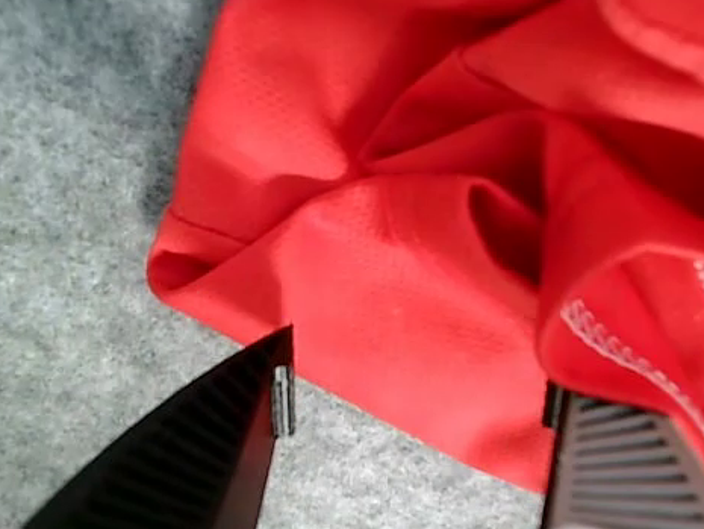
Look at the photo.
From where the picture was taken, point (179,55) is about 11 cm away.
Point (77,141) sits 12 cm from the camera.
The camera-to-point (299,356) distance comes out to 14 cm.
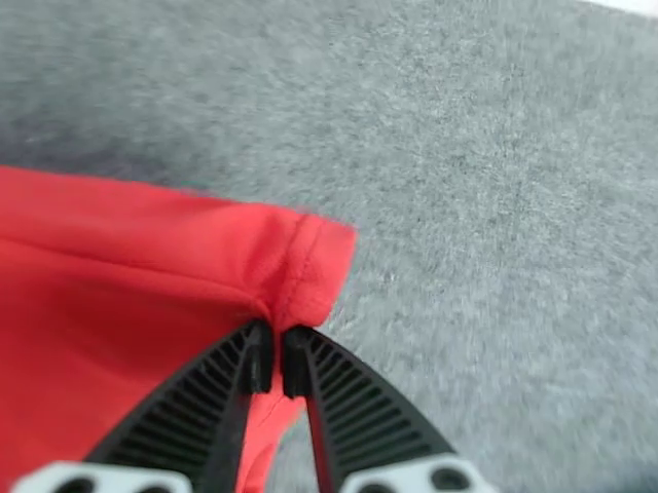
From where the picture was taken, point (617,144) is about 33 cm away.
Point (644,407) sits 29 cm from the camera.
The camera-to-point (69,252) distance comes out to 16 cm.
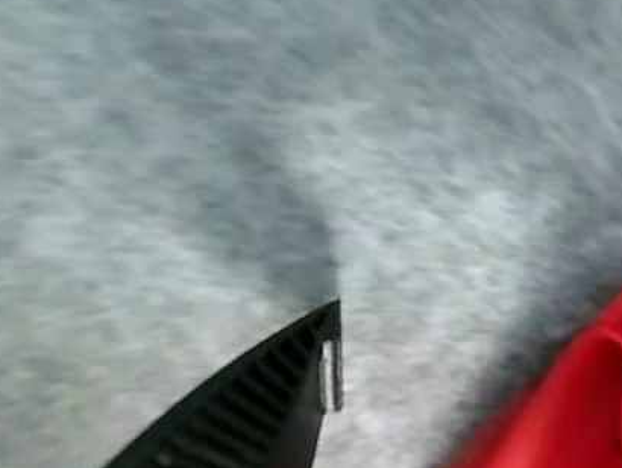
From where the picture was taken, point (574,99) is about 10 cm away.
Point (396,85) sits 10 cm from the camera.
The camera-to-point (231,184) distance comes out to 11 cm.
